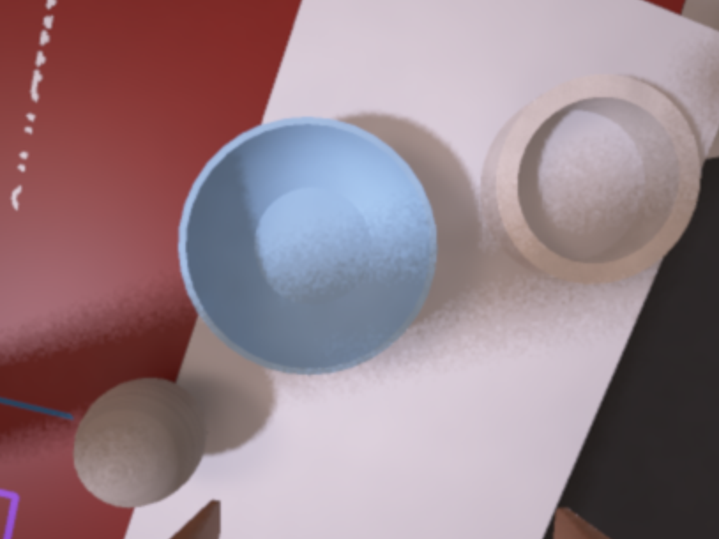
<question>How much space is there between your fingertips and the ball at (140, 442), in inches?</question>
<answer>Roughly 5.2 in</answer>
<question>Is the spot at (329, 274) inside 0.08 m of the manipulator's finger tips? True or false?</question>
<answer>False</answer>
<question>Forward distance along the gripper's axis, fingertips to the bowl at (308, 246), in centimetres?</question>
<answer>Roughly 13.8 cm</answer>
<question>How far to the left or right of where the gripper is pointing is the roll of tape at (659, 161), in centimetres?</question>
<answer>14.3 cm to the right</answer>
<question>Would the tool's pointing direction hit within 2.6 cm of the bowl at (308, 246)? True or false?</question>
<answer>False</answer>
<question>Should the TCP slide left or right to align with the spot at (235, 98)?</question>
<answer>Left</answer>
